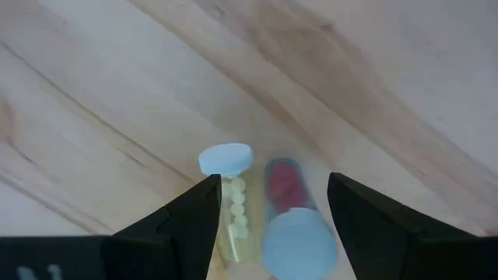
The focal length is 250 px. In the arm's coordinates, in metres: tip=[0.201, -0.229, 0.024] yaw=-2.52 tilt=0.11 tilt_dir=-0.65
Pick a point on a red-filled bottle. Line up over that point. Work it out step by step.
Red-filled bottle: at (286, 194)
Going straight down, the gripper lands at: (275, 184)
Gap right in the picture ≈ 0.005 m
Gap up in the picture ≈ -0.003 m
Picture right, in the arm's axes = (cos(yaw), sin(yaw)) = (cos(-2.52), sin(-2.52)) = (-0.813, -0.582)
Picture up, in the arm's axes = (-sin(yaw), cos(yaw)) = (0.582, -0.813)
Move = gap right × picture right + gap up × picture up = 0.005 × (-0.813, -0.582) + (-0.003) × (0.582, -0.813) = (-0.006, 0.000) m
Goal = tip + move = (0.201, -0.229) + (-0.006, 0.000) = (0.195, -0.229) m
Distance to move = √((-0.006)² + 0.000²) = 0.006 m
Lined up to begin with (within 0.02 m)? 0.006 < 0.02, so yes
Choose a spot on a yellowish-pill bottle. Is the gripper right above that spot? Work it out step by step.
Yellowish-pill bottle: at (232, 198)
Going straight down, the gripper lands at: (275, 184)
Gap right in the picture ≈ -0.022 m
Gap up in the picture ≈ -0.020 m
Picture right, in the arm's axes = (cos(yaw), sin(yaw)) = (cos(-2.52), sin(-2.52)) = (-0.813, -0.582)
Picture up, in the arm's axes = (-sin(yaw), cos(yaw)) = (0.582, -0.813)
Move = gap right × picture right + gap up × picture up = -0.022 × (-0.813, -0.582) + (-0.020) × (0.582, -0.813) = (0.006, 0.029) m
Goal = tip + move = (0.201, -0.229) + (0.006, 0.029) = (0.207, -0.200) m
Distance to move = √(0.006² + 0.029²) = 0.030 m
Lined up (within 0.02 m)? 0.030 ≥ 0.02, so no
